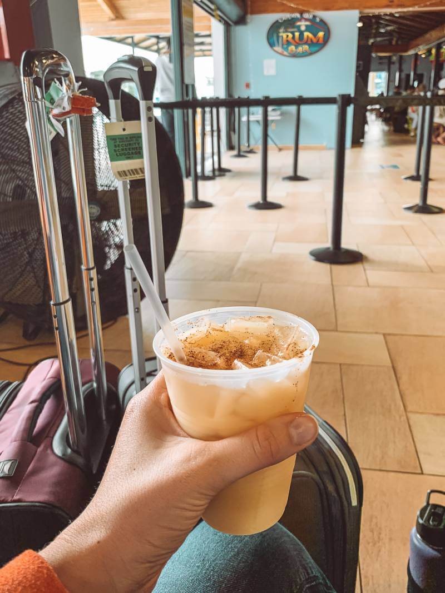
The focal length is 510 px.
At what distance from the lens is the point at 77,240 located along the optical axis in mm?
1977

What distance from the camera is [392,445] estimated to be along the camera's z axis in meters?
1.48

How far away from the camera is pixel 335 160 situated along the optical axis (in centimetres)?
311

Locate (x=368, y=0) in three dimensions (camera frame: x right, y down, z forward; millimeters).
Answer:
(2502, -5070, 8812)

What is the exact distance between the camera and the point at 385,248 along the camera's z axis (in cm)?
339

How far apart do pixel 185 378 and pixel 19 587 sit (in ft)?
0.81

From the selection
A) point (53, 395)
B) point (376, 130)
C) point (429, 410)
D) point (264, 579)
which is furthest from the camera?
point (376, 130)

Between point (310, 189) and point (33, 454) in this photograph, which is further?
point (310, 189)

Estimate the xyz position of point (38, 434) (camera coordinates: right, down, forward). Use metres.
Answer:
(-0.36, 0.27, 1.00)

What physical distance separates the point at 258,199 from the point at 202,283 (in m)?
2.41

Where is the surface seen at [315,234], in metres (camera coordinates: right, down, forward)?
(0.68, -0.45, 3.75)

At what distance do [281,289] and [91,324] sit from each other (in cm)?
161

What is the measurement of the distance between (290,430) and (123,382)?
0.84 metres

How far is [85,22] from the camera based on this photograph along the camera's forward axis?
15.5ft

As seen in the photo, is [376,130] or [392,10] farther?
[376,130]

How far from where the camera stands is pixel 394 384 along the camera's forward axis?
180 centimetres

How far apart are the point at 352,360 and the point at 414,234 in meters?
2.03

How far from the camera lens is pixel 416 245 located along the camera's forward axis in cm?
343

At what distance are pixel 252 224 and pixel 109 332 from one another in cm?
208

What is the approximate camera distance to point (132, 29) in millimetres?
6617

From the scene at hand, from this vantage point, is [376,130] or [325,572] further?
[376,130]

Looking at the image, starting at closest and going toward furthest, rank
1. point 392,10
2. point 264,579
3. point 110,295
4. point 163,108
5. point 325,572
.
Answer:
1. point 264,579
2. point 325,572
3. point 110,295
4. point 163,108
5. point 392,10

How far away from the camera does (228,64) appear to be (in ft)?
30.0
